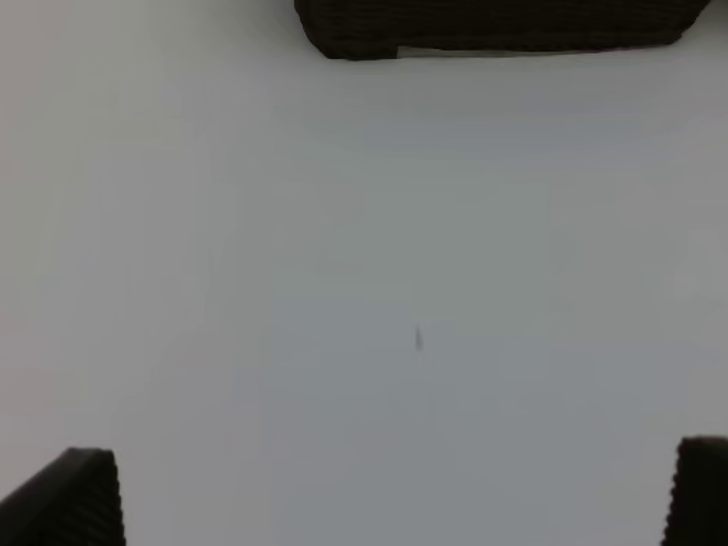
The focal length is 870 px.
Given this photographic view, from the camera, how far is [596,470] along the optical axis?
1.271 ft

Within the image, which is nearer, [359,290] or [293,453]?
[293,453]

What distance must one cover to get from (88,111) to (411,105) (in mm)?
183

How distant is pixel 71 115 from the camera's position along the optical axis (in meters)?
0.490

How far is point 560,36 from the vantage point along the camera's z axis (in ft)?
1.743

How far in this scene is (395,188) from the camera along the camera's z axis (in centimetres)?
47.5

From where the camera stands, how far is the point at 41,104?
493mm

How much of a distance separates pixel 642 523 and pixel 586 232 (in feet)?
0.513

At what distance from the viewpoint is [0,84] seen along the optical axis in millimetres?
500

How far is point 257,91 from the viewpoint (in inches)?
20.07

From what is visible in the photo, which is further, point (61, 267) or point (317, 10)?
point (317, 10)

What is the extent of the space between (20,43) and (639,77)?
0.372 metres

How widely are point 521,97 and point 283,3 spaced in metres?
0.163

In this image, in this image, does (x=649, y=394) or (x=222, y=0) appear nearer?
(x=649, y=394)

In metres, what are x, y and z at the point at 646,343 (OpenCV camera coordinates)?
(0.137, 0.034, 0.427)

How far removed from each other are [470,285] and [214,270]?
12.9 cm

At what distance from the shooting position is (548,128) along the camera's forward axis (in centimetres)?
50.8

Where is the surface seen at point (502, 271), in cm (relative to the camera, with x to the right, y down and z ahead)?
(7.1, -0.1, 44.7)

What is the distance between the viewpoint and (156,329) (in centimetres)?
41.6

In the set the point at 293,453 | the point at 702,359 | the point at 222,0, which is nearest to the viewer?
the point at 293,453

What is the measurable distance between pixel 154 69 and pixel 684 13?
317mm

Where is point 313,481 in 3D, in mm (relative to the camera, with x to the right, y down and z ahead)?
(-22, 90, 377)

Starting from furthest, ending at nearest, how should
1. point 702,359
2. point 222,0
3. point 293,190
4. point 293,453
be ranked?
point 222,0, point 293,190, point 702,359, point 293,453
